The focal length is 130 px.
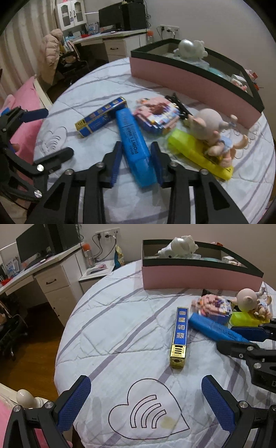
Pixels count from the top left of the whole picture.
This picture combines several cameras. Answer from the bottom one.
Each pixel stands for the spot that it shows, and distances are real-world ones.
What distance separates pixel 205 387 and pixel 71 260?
46.32 inches

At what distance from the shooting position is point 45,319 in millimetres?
1472

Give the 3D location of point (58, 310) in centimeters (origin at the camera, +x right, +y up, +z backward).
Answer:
(-73.9, 23.8, -106.1)

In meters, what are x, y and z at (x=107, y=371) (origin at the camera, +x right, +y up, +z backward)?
(-0.033, -0.038, -0.136)

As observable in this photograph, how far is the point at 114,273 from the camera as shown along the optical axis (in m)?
0.307

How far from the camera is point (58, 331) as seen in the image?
1.281 metres

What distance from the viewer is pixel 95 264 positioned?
3.819 ft

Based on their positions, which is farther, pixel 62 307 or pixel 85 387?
pixel 62 307

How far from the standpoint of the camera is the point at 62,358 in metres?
0.156

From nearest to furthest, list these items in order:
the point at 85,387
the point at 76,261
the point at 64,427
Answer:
the point at 64,427 < the point at 85,387 < the point at 76,261

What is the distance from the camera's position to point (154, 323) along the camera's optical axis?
0.577 ft

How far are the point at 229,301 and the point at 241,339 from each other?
0.303 feet

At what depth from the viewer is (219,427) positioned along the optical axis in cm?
8.2

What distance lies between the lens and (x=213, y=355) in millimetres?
133

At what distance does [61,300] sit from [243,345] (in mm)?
1213

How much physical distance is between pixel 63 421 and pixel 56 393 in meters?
1.053

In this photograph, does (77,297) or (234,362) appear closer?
(234,362)
